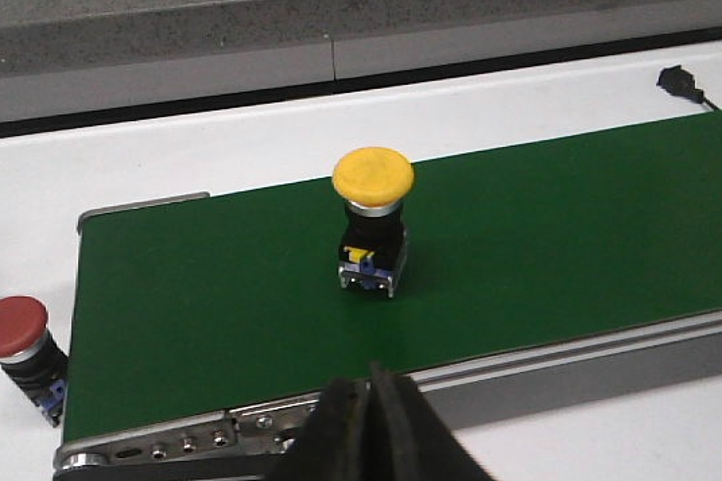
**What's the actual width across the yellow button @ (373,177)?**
approximately 1.4 in

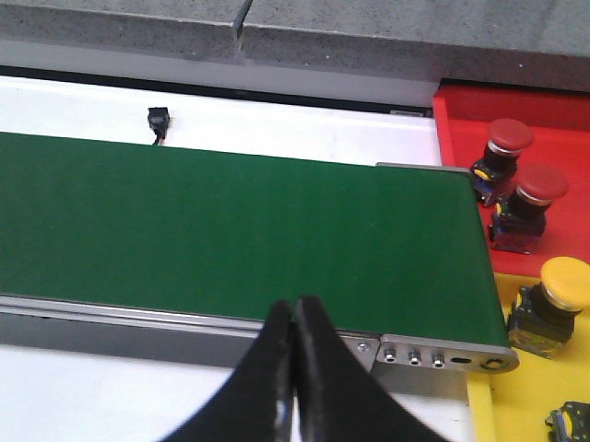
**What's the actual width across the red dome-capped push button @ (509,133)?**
approximately 1.4 in

